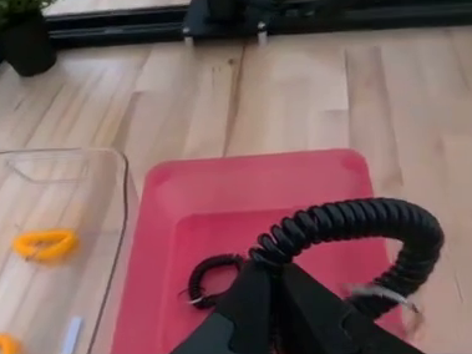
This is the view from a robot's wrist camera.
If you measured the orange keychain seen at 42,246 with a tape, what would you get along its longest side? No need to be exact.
6 cm, roughly.
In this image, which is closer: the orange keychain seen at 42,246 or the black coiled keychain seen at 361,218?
The black coiled keychain, it seems.
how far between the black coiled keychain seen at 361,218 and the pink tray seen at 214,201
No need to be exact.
Roughly 29 cm.
